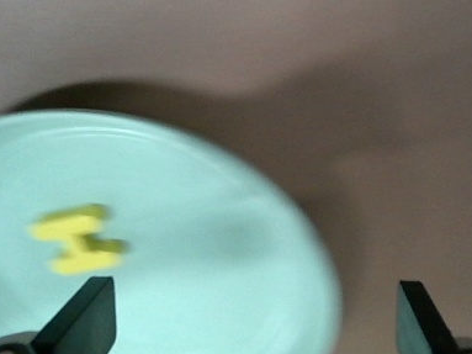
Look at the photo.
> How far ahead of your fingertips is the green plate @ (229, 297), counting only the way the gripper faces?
approximately 69 mm
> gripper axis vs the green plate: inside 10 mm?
no
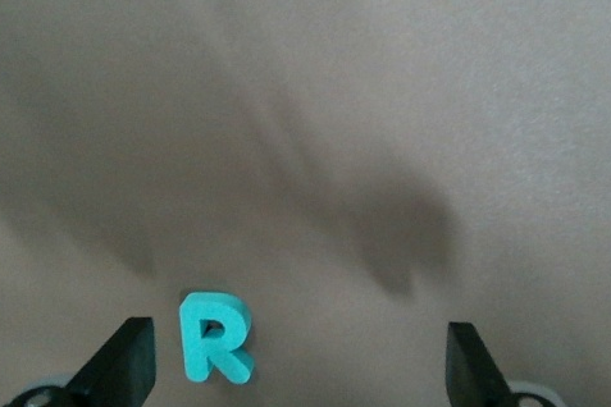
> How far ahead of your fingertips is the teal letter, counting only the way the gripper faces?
approximately 16 mm
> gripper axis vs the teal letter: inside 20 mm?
no
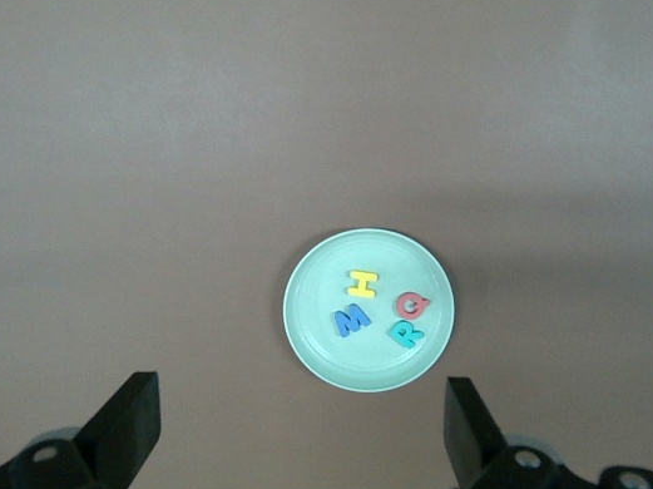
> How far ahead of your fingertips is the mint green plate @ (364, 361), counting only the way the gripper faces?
approximately 420 mm
